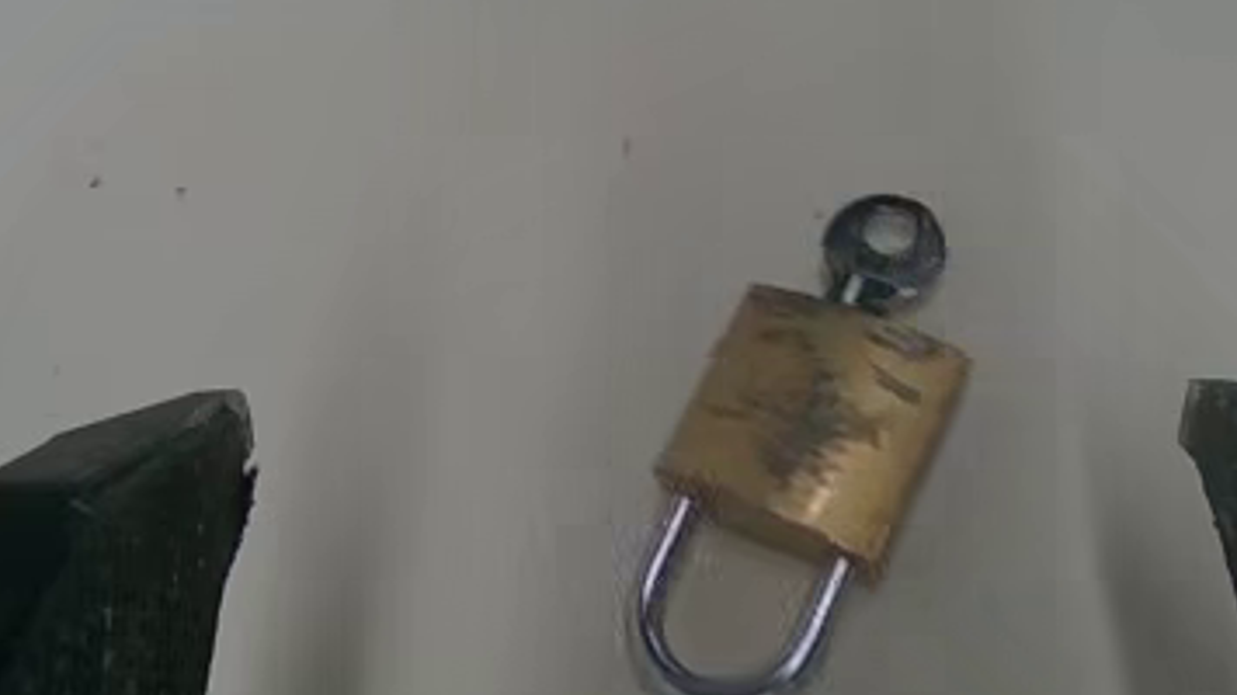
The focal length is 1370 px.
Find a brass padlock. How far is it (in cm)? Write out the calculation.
Pixel: (825, 404)
Edges: (693, 400), (905, 506)
Span in pixels = sqrt((905 - 693)^2 + (506 - 400)^2) = 237 px
Real span: about 2.2 cm
Distance = focal length * real span / span in pixels = 1370 * 2.2 / 237 = 12.7 cm
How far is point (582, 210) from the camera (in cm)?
15.4
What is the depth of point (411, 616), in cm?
13.6
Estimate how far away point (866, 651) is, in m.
0.12
